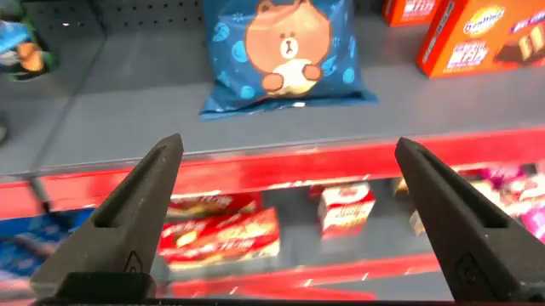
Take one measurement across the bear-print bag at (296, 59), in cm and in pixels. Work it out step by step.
Actual span ~ 15.8 cm
Edge pixels: (210, 59), (358, 59)
Span in pixels = 358 - 210 = 148 px
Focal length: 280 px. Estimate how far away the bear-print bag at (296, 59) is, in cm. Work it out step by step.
Depth = focal length * actual span / span in pixels = 280 * 15.8 / 148 = 29.9 cm
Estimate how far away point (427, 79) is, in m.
0.354
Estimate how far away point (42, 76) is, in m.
0.384
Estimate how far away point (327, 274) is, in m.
0.589
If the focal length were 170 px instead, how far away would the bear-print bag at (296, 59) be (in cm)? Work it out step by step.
Depth = focal length * actual span / span in pixels = 170 * 15.8 / 148 = 18.1 cm
